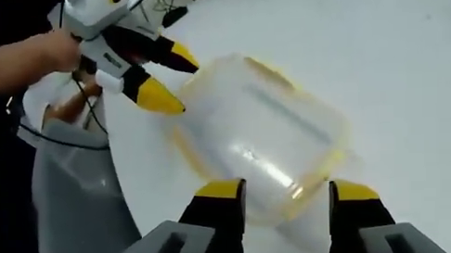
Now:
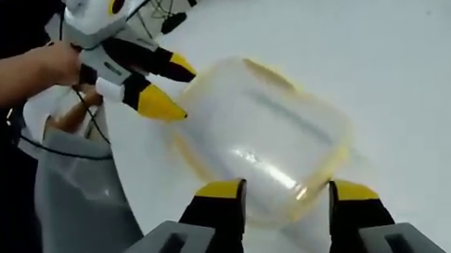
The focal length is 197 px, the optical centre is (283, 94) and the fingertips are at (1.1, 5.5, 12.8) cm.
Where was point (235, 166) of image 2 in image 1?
[234, 164]
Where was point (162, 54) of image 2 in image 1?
[164, 43]
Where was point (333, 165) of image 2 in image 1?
[330, 164]
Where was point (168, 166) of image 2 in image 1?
[166, 159]
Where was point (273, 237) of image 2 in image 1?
[268, 235]
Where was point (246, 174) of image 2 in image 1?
[245, 173]
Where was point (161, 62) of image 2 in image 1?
[162, 52]
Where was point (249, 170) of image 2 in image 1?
[248, 169]
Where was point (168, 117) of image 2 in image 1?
[167, 110]
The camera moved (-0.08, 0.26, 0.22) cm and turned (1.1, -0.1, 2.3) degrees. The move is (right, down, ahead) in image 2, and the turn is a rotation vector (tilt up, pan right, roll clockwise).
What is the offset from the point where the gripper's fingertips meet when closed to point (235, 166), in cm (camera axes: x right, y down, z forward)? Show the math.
In image 1: (234, 164)
Lens distortion: small
Without the rotation = (234, 164) rotated by (-1.1, 0.1, -2.3) degrees = (237, 170)
Disparity in y = 170 - 166 = 4 px, too small to triangulate
Depth ≈ 19.5 cm
Right of the camera ≈ -5.1 cm
Down from the camera ≈ 7.6 cm
From the fingertips = (right, down, depth) - fingertips = (-5.1, 7.6, 19.5) - (1.1, 5.5, 12.8) = (-6.2, 2.1, 6.7) cm
Would closing now pinch that exact spot? no
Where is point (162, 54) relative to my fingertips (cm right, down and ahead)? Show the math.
In image 1: (164, 43)
Lens distortion: too large to triangulate
Depth ≈ 20.0 cm
Right of the camera ≈ -14.4 cm
Down from the camera ≈ -4.9 cm
From the fingertips = (right, down, depth) - fingertips = (-14.4, -4.9, 20.0) - (1.1, 5.5, 12.8) = (-15.5, -10.4, 7.2) cm
Would closing now pinch that exact spot? no
